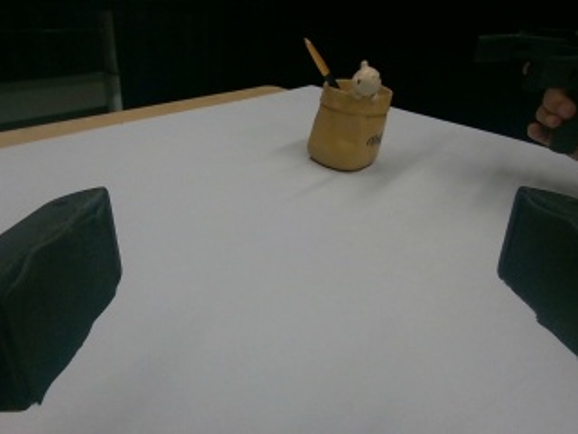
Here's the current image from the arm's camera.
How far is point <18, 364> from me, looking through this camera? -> about 6 cm
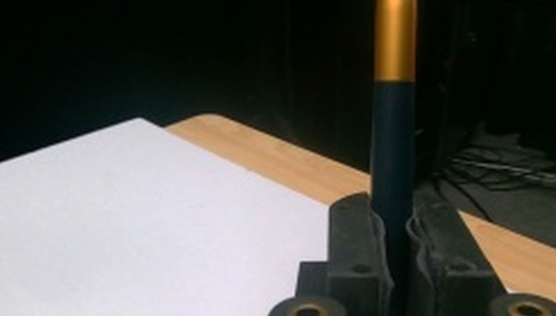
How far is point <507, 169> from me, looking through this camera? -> about 182 cm
